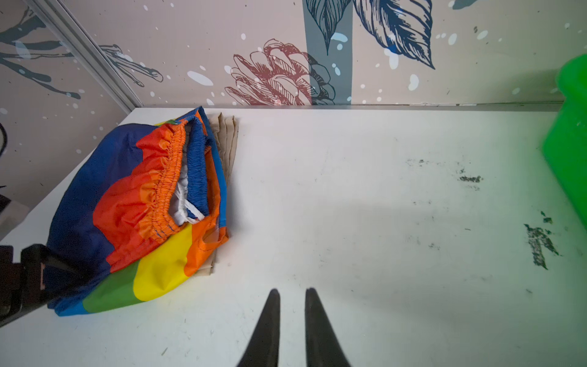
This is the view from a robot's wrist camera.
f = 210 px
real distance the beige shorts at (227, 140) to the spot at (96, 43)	0.430 metres
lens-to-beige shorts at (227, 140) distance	0.428 metres
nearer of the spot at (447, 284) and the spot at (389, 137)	the spot at (447, 284)
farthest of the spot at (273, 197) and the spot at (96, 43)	the spot at (96, 43)
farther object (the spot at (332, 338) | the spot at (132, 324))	the spot at (132, 324)
